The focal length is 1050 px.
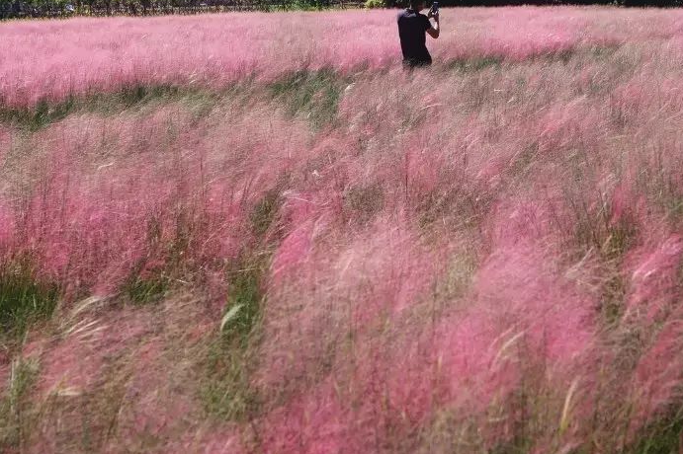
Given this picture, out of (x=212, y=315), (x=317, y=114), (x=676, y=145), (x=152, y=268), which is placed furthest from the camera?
(x=317, y=114)

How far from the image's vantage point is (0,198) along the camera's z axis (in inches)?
187

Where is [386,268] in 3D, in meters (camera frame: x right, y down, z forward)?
(0.14, 0.13, 3.18)

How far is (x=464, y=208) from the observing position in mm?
4841

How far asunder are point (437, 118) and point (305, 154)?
1.85 meters

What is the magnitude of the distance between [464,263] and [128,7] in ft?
199

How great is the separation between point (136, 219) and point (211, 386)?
1.94 m

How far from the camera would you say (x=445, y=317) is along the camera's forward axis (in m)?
2.68

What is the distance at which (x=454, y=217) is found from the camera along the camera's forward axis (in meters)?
4.55

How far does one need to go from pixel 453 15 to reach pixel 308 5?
117 ft

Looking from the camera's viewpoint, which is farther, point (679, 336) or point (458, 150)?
point (458, 150)

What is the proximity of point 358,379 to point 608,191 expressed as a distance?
2.36 metres

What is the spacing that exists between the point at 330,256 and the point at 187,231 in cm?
110

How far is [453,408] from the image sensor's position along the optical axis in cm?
228

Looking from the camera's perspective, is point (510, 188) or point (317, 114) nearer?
point (510, 188)

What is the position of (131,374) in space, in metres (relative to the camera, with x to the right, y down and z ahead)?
(-0.54, 0.38, 2.82)

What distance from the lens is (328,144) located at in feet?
19.8

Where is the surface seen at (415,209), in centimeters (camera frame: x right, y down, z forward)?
(34, -8, 481)

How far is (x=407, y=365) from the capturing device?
248 cm

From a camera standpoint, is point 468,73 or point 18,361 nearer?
point 18,361

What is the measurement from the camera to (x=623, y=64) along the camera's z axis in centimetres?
1167

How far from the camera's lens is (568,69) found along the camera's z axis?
447 inches

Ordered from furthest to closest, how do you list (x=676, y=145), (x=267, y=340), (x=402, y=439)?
(x=676, y=145), (x=267, y=340), (x=402, y=439)
